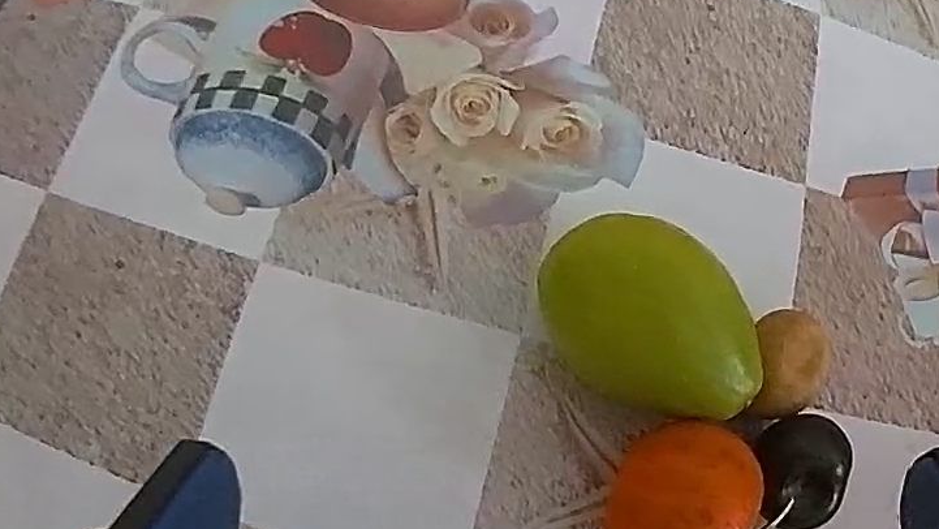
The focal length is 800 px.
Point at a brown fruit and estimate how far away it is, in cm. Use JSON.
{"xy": [792, 339], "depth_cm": 17.6}
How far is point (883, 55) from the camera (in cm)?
23.9
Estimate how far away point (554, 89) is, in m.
0.216
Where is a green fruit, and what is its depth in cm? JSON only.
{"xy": [647, 315], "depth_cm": 16.2}
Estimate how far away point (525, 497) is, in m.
0.174
